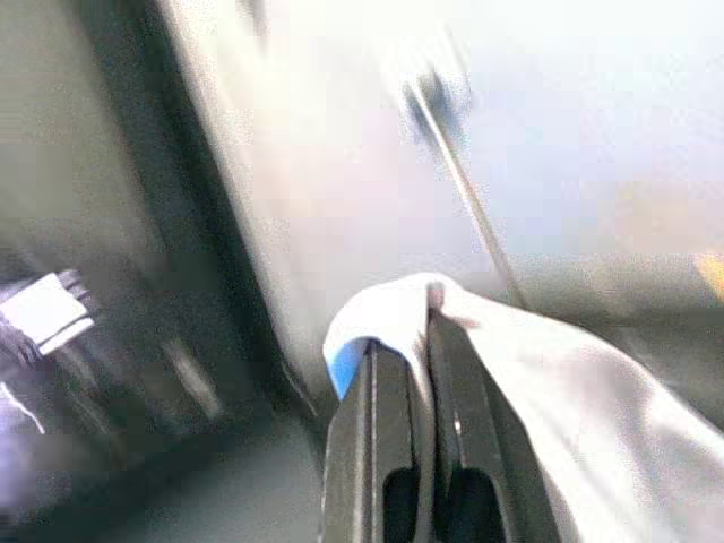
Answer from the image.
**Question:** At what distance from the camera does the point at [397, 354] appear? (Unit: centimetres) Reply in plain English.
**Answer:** From the lens, the point at [397, 354] is about 8.5 centimetres away.

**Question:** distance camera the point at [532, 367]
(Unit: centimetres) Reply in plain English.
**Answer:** The point at [532, 367] appears at a camera distance of 10.3 centimetres.

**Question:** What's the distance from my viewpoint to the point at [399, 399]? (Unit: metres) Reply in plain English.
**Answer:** From the lens, the point at [399, 399] is about 0.076 metres away.

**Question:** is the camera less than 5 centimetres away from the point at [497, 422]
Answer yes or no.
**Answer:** No.

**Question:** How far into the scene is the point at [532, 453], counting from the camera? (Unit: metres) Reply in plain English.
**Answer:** In this image, the depth of the point at [532, 453] is roughly 0.071 metres.

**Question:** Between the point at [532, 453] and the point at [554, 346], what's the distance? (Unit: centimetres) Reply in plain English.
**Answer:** In the real scene, the point at [532, 453] and the point at [554, 346] are separated by 4.4 centimetres, point to point.

